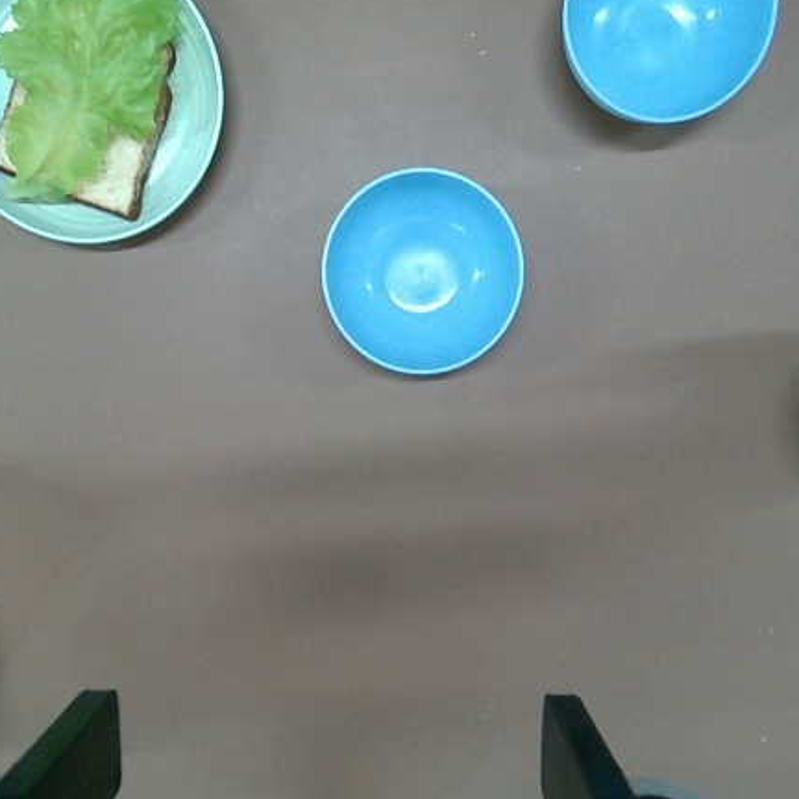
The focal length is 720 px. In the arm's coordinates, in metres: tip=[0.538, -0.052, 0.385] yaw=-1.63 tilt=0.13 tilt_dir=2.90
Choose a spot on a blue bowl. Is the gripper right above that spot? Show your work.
Blue bowl: pixel (420, 265)
Spot straight below the gripper: (377, 413)
Gap right in the image ~ 0.033 m
Gap up in the image ~ 0.108 m
Image right, in the arm's axes = (cos(yaw), sin(yaw)) = (cos(-1.63), sin(-1.63)) = (-0.059, -0.998)
Image up, in the arm's axes = (-sin(yaw), cos(yaw)) = (0.998, -0.059)
Move = gap right * image right + gap up * image up = 0.033 * (-0.059, -0.998) + 0.108 * (0.998, -0.059) = (0.106, -0.039) m
Target = tip + move = (0.538, -0.052) + (0.106, -0.039) = (0.644, -0.091) m
Length of the move = sqrt(0.106**2 + (-0.039)**2) = 0.113 m
Lined up (within 0.02 m)? 0.113 >= 0.02, so no
